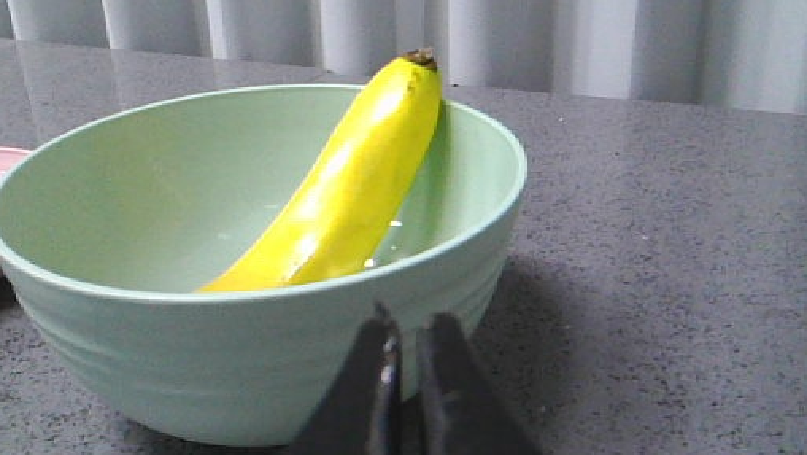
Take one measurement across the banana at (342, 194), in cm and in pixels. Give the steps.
Real span ≈ 4.3 cm
Opposite edges: (311, 169), (386, 230)
Span in the image = √((386 - 311)² + (230 - 169)²) = 97 px
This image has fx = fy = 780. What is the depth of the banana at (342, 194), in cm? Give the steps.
Distance from the camera = focal length × real span / span in the image = 780 × 4.3 / 97 = 34.6 cm
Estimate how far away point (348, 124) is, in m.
0.35
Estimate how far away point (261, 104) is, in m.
0.38
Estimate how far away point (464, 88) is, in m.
0.70
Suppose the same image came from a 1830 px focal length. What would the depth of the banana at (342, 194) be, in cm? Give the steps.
Distance from the camera = focal length × real span / span in the image = 1830 × 4.3 / 97 = 81.1 cm
